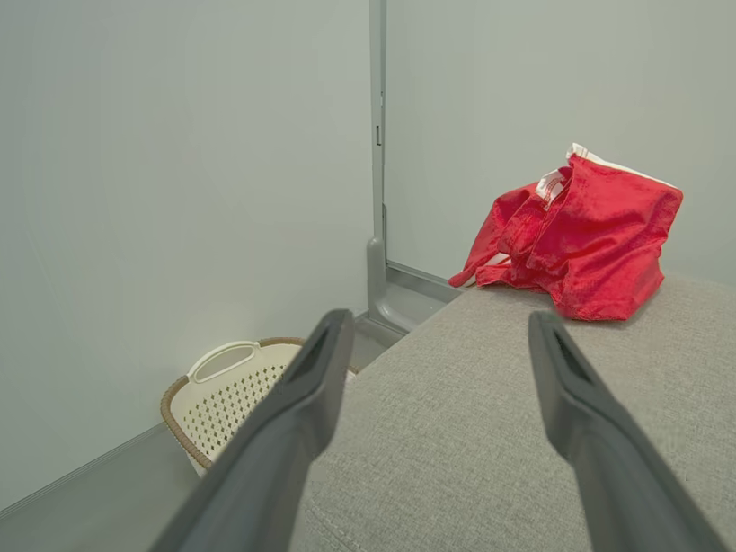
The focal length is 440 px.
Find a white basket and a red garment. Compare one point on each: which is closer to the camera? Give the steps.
White basket: pixel (208, 402), depth ~ 65.2 cm
Red garment: pixel (572, 233), depth ~ 40.8 cm
Comparison: 40.8 < 65.2
Closer to the camera: red garment
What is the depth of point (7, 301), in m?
0.466
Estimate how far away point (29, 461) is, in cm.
52.7
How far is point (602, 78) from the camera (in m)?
0.772
